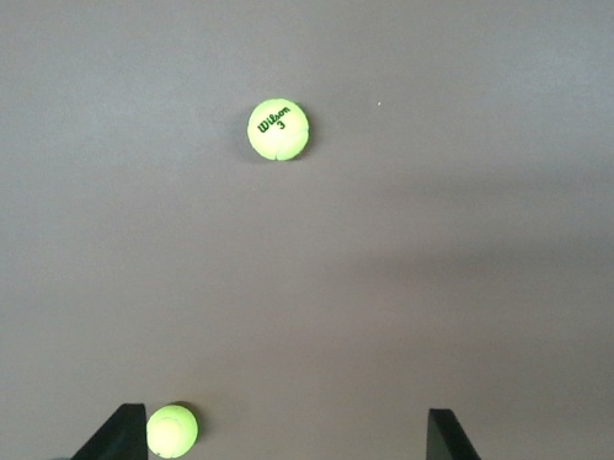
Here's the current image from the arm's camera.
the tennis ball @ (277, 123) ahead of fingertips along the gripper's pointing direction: 36.9 cm.
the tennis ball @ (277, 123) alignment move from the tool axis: Left 3.4 cm, then up 17.3 cm.
